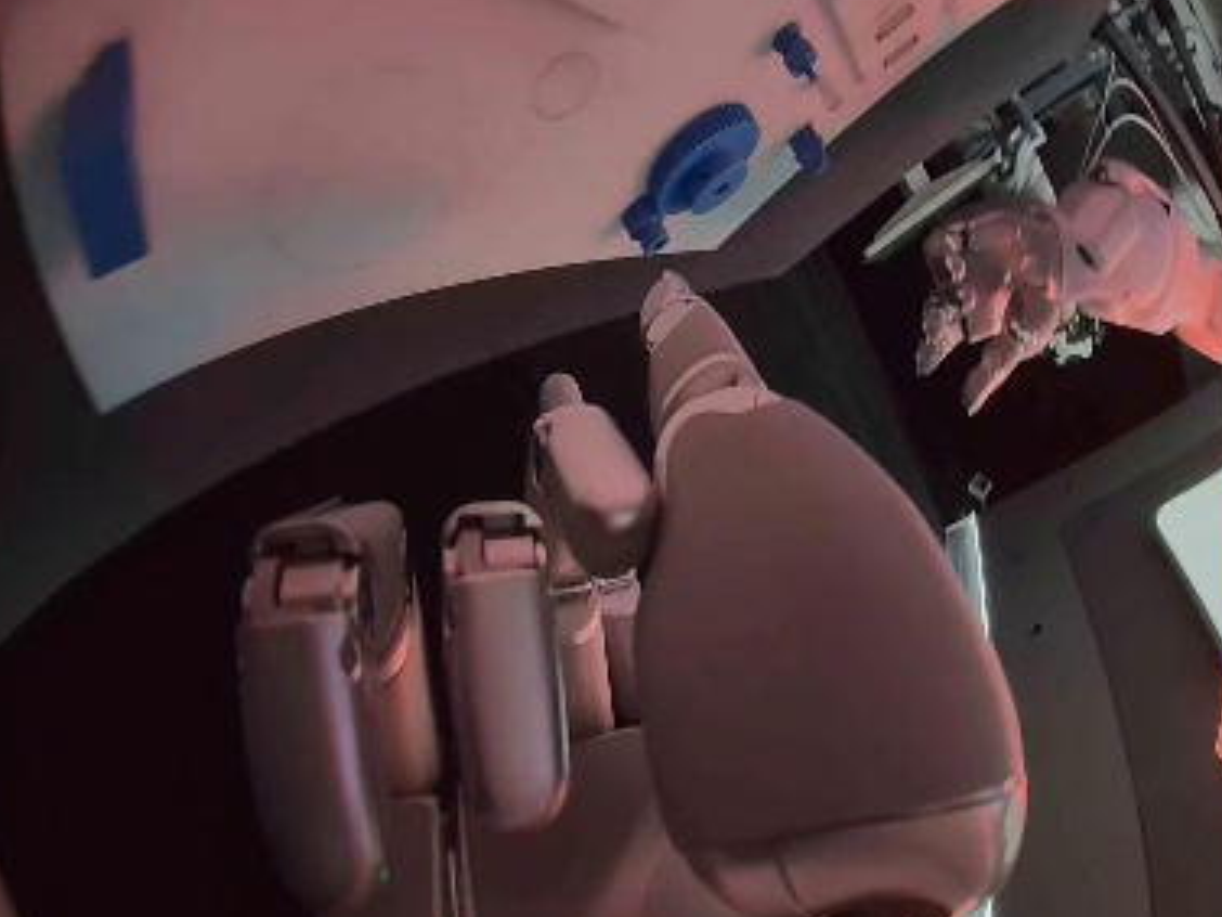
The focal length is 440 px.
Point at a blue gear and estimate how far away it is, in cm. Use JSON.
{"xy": [700, 167], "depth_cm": 18.6}
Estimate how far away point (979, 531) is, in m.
2.49
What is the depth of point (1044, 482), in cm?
232.4
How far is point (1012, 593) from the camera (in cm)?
190.1
